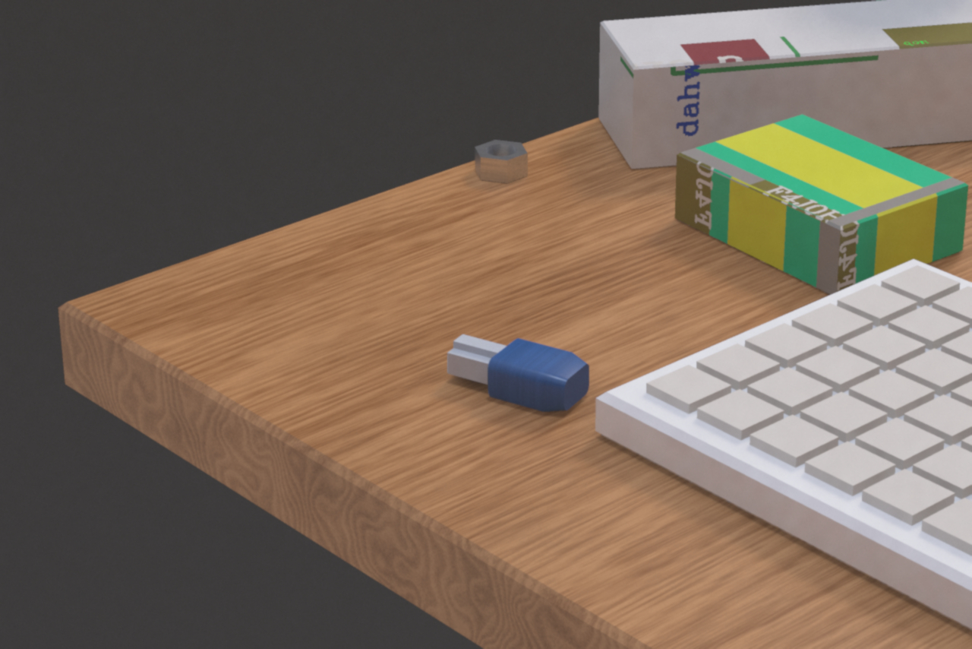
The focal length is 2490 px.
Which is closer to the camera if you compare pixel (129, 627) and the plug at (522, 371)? The plug at (522, 371)
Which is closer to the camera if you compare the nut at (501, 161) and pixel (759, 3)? The nut at (501, 161)
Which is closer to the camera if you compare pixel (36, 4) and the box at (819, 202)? The box at (819, 202)
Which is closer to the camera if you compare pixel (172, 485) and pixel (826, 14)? Pixel (826, 14)
